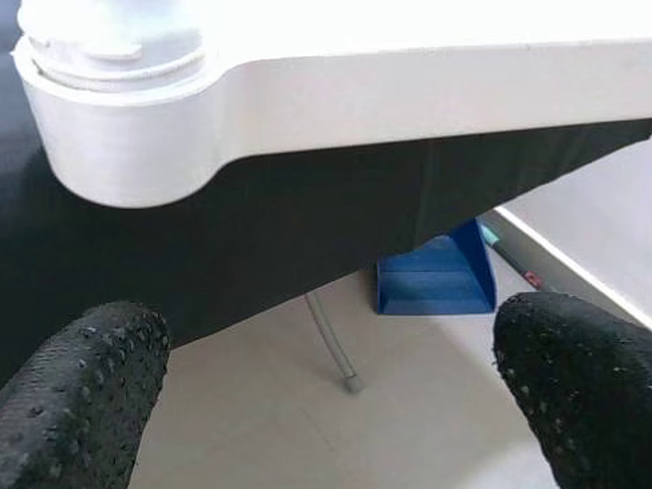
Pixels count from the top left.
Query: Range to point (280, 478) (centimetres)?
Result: 82.3 centimetres
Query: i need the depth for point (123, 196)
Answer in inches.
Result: 7.5 inches
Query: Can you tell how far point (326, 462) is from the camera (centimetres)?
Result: 85.2 centimetres
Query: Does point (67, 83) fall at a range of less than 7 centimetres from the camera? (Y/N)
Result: N
